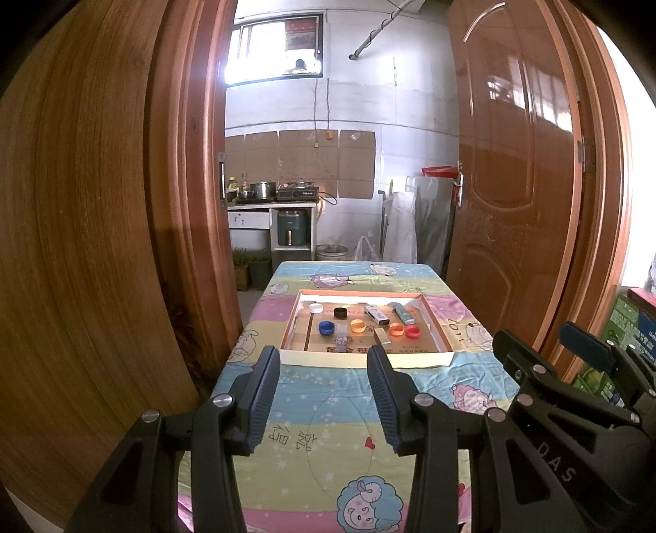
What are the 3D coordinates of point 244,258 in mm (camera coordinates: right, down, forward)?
(-708, -247, 2137)

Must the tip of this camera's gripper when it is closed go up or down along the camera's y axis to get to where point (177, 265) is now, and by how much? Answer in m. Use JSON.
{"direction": "up", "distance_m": 0.064}

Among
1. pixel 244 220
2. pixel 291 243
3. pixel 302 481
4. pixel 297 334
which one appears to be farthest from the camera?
pixel 291 243

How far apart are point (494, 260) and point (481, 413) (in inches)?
29.40

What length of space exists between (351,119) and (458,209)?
144.4cm

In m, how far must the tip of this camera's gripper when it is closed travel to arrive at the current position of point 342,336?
0.35

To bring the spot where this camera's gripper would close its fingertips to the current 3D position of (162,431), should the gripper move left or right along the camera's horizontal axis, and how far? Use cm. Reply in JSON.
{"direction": "left", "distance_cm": 5.3}

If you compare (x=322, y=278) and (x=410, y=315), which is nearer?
(x=410, y=315)

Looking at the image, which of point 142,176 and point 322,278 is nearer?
point 142,176

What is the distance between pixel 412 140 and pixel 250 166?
1559mm

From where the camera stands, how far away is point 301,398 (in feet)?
1.12

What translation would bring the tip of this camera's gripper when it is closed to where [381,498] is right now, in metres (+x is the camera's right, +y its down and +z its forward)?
(0.062, 0.198, 0.068)

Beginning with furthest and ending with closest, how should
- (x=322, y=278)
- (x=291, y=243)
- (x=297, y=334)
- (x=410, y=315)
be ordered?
1. (x=291, y=243)
2. (x=322, y=278)
3. (x=410, y=315)
4. (x=297, y=334)

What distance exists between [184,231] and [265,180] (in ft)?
6.98

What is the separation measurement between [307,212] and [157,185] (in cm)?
173.5

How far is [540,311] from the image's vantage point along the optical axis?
0.54m

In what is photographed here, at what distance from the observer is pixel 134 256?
204 millimetres

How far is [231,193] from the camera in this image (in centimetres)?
182.6

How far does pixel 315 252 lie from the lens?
82.08 inches

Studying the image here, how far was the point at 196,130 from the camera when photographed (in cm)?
27.6

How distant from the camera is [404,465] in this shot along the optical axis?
23.6cm

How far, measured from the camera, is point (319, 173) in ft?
7.07

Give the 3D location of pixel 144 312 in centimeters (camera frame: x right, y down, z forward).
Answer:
(-19.8, 2.8, 22.4)

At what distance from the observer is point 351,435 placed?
0.28m

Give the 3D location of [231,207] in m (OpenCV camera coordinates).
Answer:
(-0.714, -0.606, 1.767)

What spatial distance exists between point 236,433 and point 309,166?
236.8 cm

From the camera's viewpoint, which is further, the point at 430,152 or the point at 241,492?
the point at 430,152
